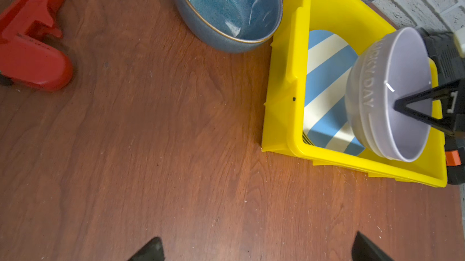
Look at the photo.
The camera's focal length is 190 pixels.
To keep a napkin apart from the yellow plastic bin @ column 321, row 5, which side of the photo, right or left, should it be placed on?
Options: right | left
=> left
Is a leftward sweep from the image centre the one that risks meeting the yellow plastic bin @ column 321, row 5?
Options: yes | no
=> no
